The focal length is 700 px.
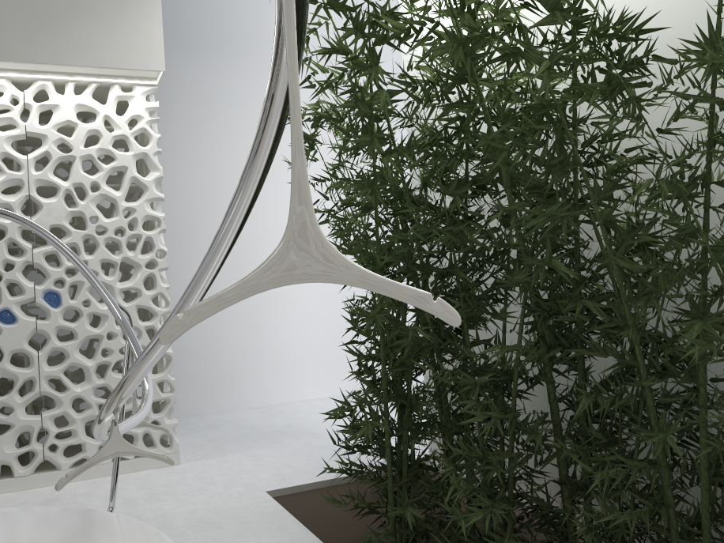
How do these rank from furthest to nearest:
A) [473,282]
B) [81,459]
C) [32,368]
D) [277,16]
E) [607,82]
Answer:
[81,459] > [32,368] > [473,282] > [607,82] > [277,16]

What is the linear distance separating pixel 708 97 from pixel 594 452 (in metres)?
1.46

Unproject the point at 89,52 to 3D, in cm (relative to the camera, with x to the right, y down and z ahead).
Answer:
(-202, -162, 521)

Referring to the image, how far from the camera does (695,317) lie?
2.38 m

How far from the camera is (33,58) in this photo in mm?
5053

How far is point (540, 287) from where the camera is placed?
302cm

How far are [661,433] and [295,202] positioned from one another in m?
1.97

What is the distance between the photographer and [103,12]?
207 inches

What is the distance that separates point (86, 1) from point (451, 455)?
13.9ft

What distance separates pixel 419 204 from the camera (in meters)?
3.63

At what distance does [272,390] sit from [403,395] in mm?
5025

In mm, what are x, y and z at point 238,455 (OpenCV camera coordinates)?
(-1039, 1547, 5912)

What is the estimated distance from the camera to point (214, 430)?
23.1 ft

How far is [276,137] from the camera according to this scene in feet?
5.19

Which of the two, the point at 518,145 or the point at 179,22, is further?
the point at 179,22

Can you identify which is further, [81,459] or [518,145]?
[81,459]

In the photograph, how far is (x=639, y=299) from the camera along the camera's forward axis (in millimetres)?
2486

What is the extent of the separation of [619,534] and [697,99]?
178 centimetres

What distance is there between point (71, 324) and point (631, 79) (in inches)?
180

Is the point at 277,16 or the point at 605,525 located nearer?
the point at 277,16

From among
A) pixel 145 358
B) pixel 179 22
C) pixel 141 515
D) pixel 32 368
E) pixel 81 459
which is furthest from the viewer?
pixel 179 22

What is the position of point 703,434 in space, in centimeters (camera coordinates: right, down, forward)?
(122, 58, 249)

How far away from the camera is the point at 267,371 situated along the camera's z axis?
840 centimetres
